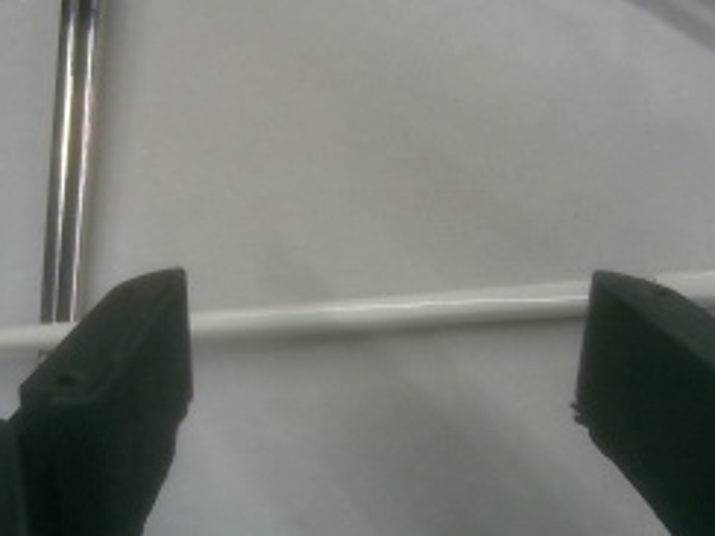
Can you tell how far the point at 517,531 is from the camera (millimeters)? 125
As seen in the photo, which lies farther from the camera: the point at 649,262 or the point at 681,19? point at 681,19
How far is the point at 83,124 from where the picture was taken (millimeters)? 172
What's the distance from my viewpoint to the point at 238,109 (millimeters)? 172
